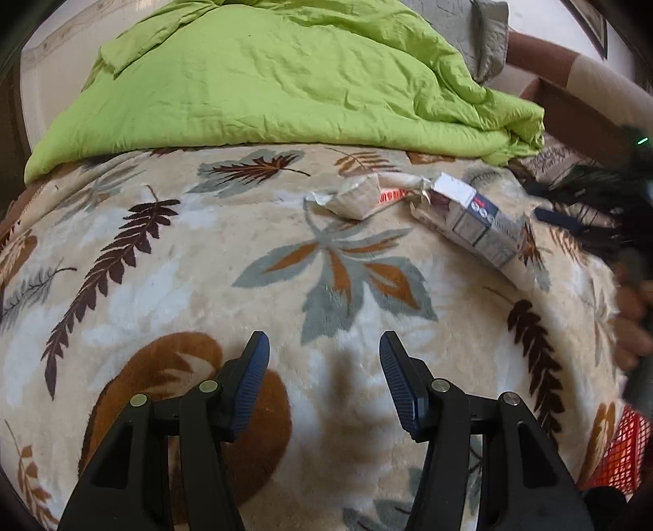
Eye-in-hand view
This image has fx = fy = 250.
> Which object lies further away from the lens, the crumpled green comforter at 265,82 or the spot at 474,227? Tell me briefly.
The crumpled green comforter at 265,82 is the more distant one.
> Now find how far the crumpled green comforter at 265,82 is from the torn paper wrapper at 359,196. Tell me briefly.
It's about 327 mm.
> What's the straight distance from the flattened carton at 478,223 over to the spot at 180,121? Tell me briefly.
About 436 mm.
